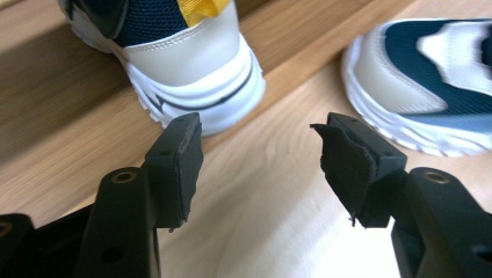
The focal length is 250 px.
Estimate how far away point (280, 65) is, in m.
0.199
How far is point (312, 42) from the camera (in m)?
0.209
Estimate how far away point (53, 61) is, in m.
0.197
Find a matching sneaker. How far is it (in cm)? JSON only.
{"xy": [417, 64], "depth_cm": 14.8}
